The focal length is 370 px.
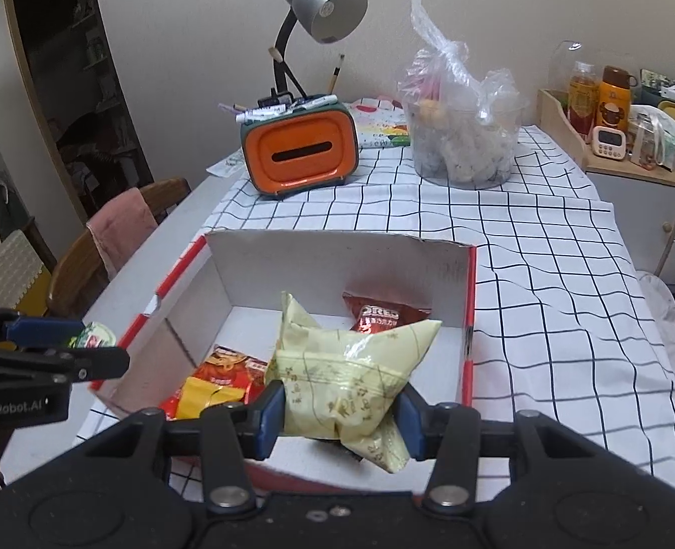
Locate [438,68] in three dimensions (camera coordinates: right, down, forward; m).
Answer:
(0.146, -0.304, 0.473)

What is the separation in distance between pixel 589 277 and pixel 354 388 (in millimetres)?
416

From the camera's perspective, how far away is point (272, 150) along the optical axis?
581mm

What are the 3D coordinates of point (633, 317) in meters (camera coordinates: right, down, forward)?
(0.344, 0.043, 0.332)

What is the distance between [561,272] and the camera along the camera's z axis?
0.410m

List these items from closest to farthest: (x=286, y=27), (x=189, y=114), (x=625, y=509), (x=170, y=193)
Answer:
1. (x=625, y=509)
2. (x=286, y=27)
3. (x=170, y=193)
4. (x=189, y=114)

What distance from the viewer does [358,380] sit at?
0.126 m

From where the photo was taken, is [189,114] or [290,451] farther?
[189,114]

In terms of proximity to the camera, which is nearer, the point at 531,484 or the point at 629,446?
the point at 531,484

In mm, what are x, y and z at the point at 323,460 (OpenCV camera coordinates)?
(-12, 154, 283)

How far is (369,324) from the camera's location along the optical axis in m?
0.323

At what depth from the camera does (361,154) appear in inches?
29.45

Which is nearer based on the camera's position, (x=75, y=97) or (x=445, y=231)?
(x=445, y=231)

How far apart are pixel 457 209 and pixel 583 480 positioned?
528mm

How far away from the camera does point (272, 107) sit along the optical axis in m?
0.604

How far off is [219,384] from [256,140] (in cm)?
40.2

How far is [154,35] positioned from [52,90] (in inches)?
102.25

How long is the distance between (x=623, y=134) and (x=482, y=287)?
1.792ft

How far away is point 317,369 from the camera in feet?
0.432

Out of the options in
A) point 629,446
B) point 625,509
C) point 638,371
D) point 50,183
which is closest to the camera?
point 625,509

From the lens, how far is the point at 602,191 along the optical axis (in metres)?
0.591

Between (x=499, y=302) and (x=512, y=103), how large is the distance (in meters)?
0.355

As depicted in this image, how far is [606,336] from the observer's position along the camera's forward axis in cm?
32.0
